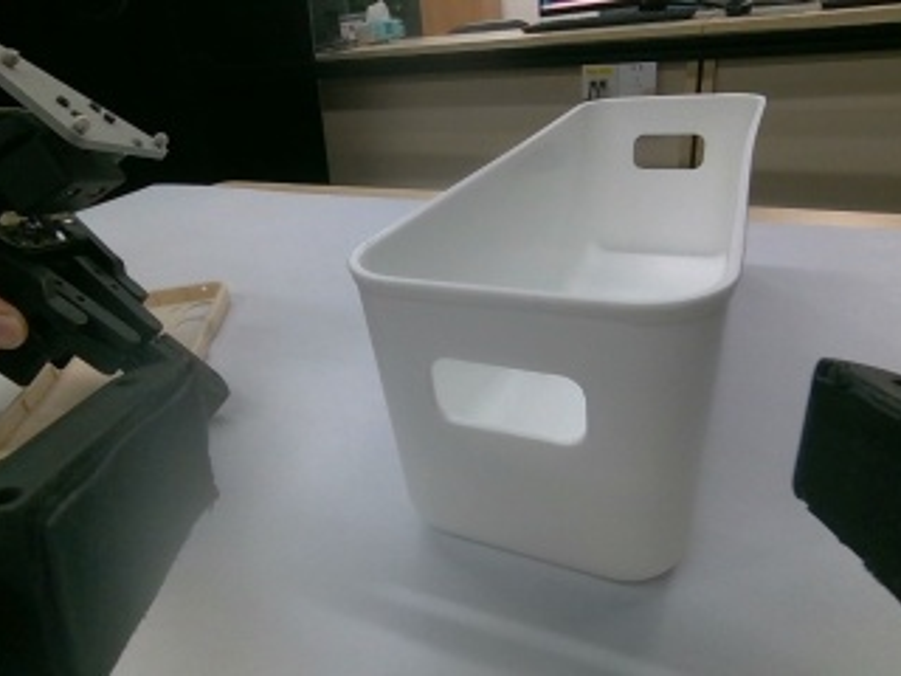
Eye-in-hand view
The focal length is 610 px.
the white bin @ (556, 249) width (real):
0.088 metres
